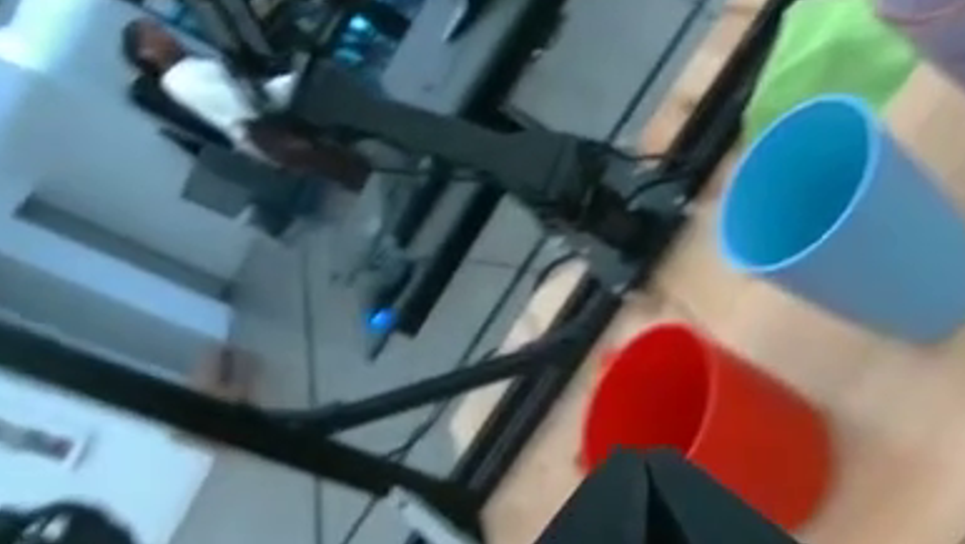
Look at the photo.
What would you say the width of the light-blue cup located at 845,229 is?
I'd say 0.066m.
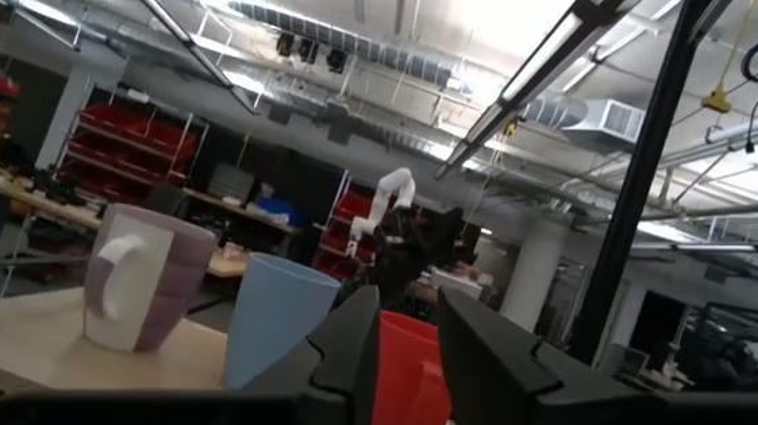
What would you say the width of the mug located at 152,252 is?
I'd say 0.082m.
